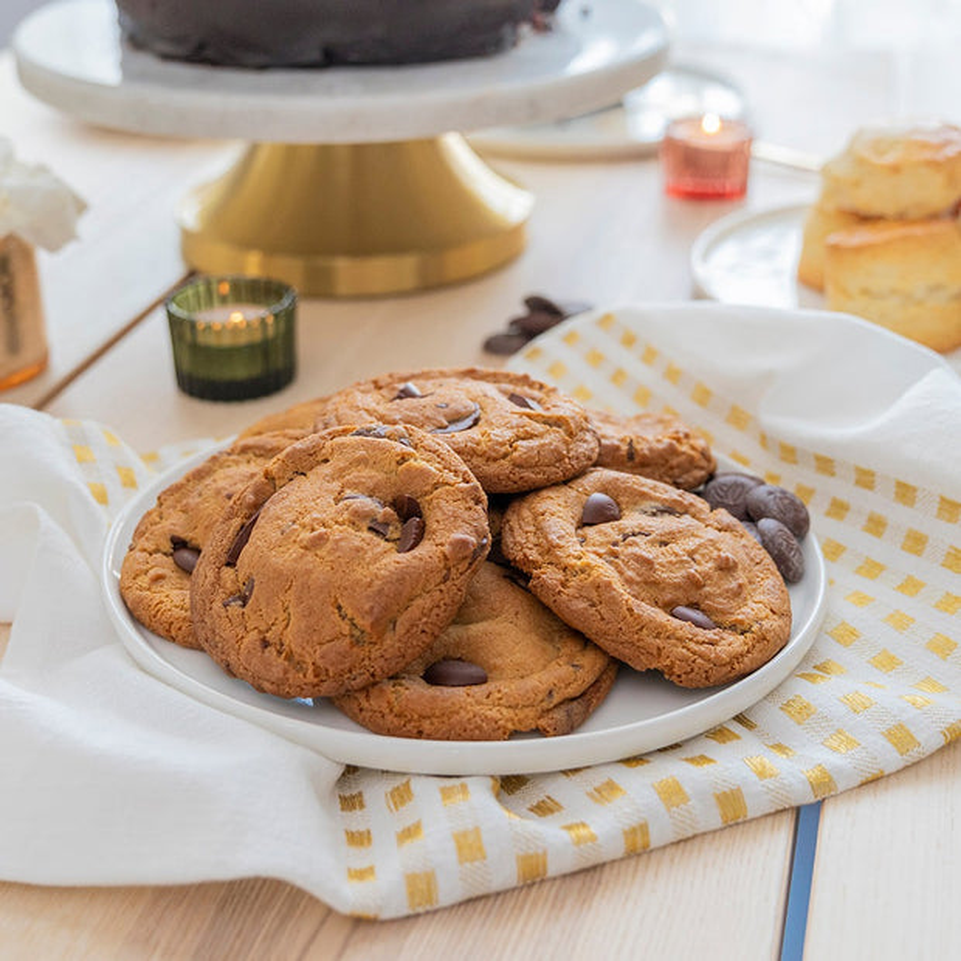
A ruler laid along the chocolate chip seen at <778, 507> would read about 2 centimetres.
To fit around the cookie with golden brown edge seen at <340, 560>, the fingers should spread 9 centimetres.
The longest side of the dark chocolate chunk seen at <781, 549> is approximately 2 centimetres.
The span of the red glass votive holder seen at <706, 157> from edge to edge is 4 centimetres.
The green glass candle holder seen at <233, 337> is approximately 5 centimetres in width.
